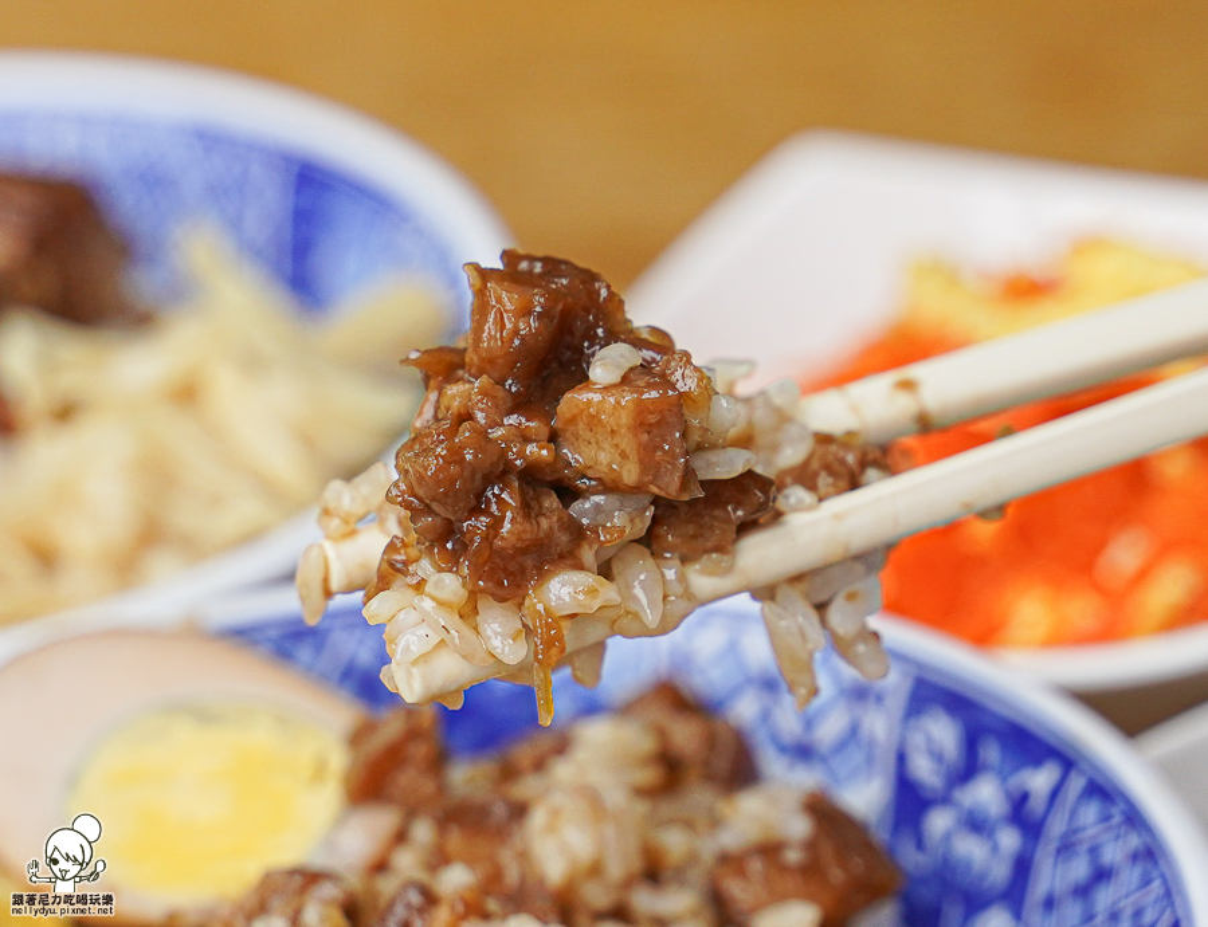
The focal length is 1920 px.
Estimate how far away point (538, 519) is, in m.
0.146
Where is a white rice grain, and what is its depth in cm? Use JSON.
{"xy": [793, 647], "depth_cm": 16.5}
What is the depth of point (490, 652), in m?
0.147
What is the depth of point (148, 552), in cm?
24.8
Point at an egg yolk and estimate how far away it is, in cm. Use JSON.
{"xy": [211, 798], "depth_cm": 19.6}
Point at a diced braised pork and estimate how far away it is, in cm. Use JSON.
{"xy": [628, 435], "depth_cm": 14.3}
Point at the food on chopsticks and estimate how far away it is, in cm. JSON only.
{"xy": [580, 497], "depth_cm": 14.9}
